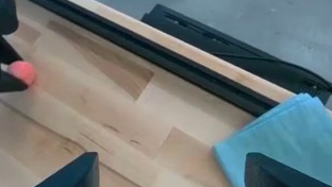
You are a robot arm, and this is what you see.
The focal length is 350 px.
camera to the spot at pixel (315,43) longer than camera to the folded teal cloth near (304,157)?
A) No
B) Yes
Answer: B
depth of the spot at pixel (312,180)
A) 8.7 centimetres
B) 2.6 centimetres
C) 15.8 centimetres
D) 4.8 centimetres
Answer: A
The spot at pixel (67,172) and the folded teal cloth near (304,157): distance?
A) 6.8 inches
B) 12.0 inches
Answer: B
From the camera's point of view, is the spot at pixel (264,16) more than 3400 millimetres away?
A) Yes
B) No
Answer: B
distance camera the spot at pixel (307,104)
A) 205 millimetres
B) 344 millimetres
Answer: B
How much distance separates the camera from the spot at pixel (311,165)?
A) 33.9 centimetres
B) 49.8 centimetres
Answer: A
